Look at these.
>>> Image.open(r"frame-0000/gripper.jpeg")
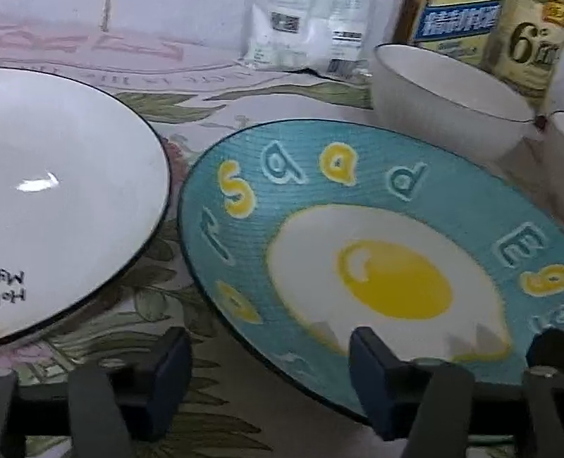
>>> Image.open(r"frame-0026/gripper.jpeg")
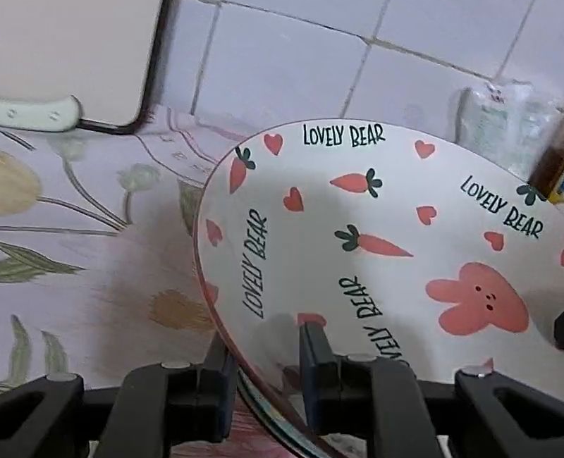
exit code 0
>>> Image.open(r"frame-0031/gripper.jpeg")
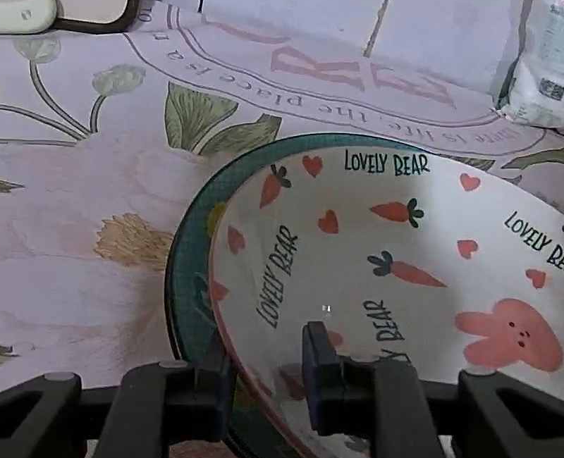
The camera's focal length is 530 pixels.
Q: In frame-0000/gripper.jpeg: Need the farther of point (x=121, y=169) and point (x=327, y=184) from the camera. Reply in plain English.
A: Farther: point (x=327, y=184)
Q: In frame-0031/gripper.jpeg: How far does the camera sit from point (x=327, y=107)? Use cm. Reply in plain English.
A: 36.5 cm, roughly.
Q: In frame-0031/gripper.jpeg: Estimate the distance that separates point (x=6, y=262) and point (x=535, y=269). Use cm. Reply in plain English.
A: 24.7 cm or so.
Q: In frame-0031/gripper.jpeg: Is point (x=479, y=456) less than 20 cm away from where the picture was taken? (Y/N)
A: Y
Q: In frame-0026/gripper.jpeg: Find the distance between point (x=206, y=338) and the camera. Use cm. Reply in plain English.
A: Estimated at 32.2 cm.
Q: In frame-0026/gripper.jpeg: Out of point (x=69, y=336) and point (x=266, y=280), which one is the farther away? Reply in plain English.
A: Point (x=69, y=336), by depth.
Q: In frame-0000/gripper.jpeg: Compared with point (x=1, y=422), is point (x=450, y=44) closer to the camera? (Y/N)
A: N
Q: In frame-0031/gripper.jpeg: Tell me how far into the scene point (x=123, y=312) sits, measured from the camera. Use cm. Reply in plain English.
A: Depth: 21.6 cm.
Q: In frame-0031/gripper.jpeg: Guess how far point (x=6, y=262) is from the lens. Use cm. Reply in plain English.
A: That's 21.7 cm.
